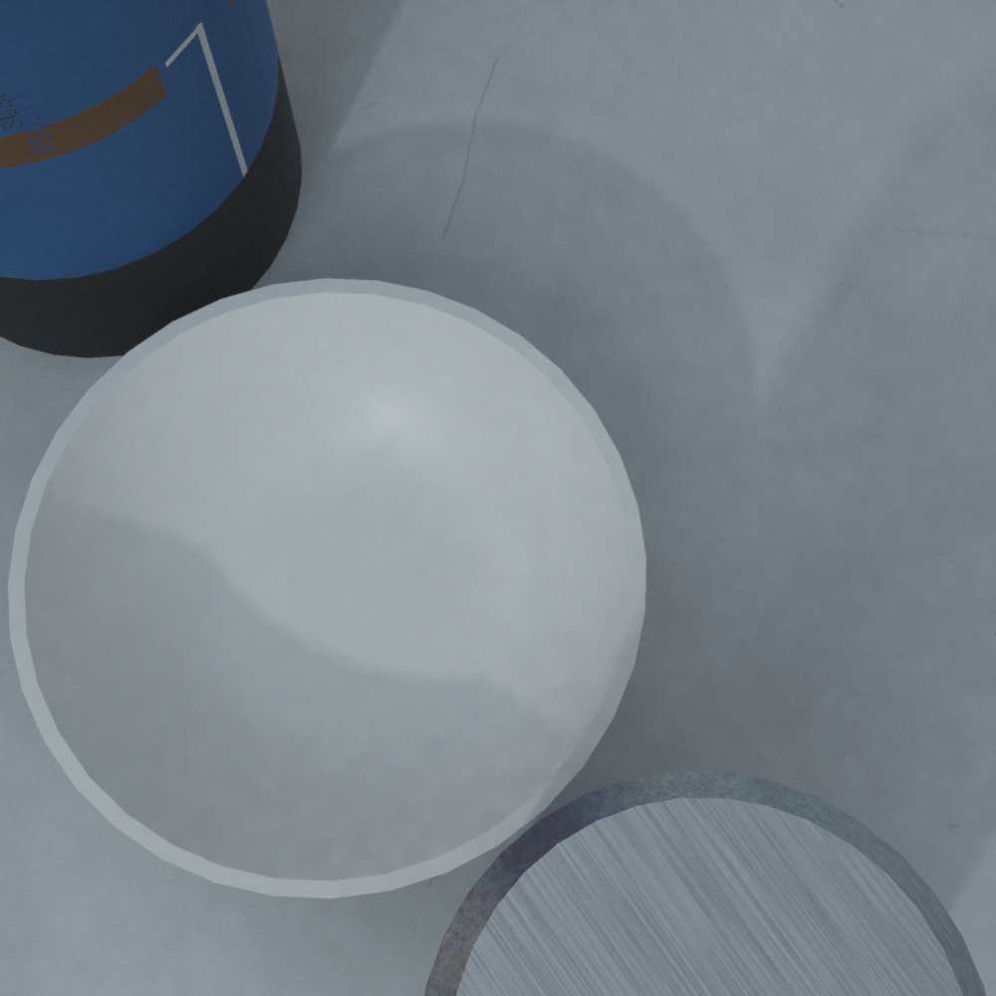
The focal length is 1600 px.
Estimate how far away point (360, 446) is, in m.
0.333
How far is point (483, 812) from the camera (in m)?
0.293
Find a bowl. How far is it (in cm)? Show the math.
Position in the image: (327, 588)
Endpoints: (9, 579), (644, 597)
Size in the image = √((644 - 9)² + (597 - 579)²) = 635 px
Actual size ≈ 11.7 cm
Distance from the camera = focal length · actual size / size in the image = 1600 · 11.7 / 635 = 29.5 cm
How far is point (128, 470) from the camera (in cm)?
31.8
